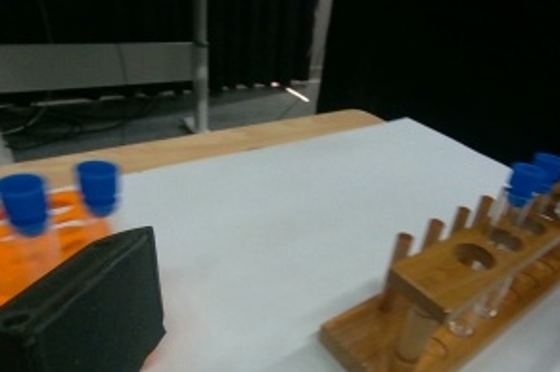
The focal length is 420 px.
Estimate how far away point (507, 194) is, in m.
0.218
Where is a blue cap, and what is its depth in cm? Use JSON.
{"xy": [22, 186], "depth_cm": 14.5}
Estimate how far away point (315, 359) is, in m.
0.249
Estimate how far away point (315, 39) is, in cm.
259.8
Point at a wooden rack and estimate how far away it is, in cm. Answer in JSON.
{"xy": [382, 330], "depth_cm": 25.5}
